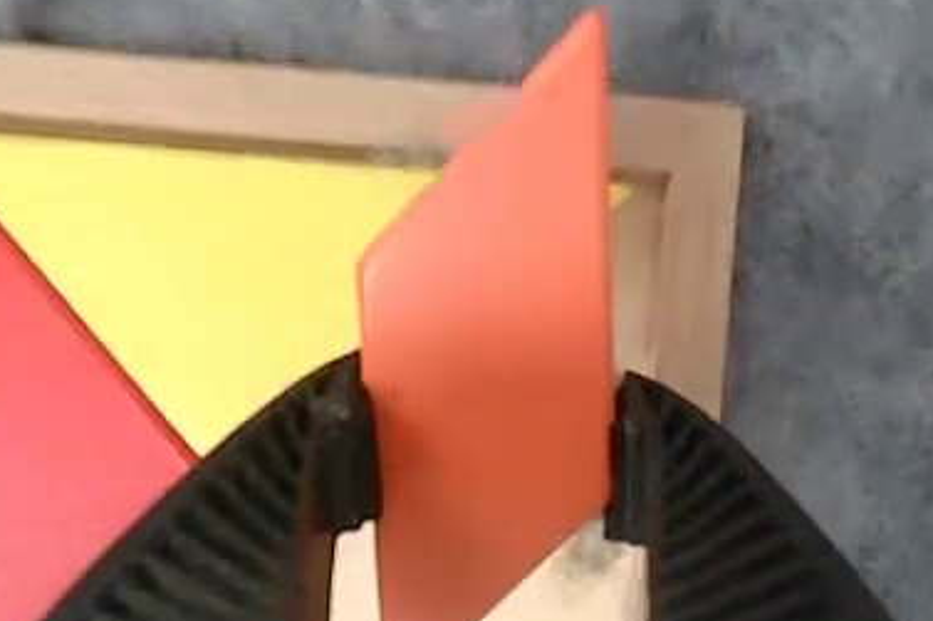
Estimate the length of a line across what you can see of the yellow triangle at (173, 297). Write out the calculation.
True size ≈ 3.7 cm
Opposite edges: (163, 411), (187, 147)
Apparent size = sqrt((187 - 163)^2 + (411 - 147)^2) = 265 px
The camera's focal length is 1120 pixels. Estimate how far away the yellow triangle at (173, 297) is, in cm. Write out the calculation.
Depth = focal length * true size / apparent size = 1120 * 3.7 / 265 = 15.6 cm
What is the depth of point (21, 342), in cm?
15.7
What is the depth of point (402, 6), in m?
0.164
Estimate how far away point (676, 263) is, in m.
0.156
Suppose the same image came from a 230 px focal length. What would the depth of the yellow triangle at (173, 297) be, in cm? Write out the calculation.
Depth = focal length * true size / apparent size = 230 * 3.7 / 265 = 3.2 cm
